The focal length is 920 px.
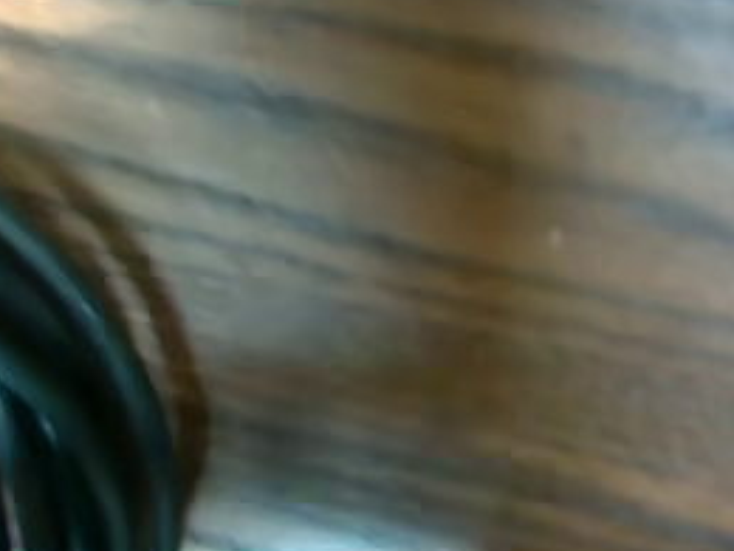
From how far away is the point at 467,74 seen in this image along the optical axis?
0.290ft

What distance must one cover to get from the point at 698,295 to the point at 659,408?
0.012 m

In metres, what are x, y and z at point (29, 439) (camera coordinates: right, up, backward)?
(-0.036, -0.018, -0.094)

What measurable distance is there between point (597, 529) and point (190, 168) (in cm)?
5.6

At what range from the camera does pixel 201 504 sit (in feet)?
0.331

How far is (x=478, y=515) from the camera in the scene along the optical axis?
0.098 m

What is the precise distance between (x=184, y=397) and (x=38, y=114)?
0.110 feet

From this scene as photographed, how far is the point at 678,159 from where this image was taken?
8.9 cm

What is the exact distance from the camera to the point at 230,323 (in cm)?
9.6

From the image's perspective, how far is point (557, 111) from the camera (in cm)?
8.9

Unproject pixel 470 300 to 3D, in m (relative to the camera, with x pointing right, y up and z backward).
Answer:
(0.010, -0.003, -0.093)

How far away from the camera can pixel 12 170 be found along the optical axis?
0.094 m

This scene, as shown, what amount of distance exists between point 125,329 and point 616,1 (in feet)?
0.188

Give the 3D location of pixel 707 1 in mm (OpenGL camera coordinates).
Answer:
(29, 24, -86)

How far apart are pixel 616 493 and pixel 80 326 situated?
58mm

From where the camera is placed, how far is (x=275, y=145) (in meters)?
0.091

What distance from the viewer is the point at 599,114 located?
8.8 centimetres
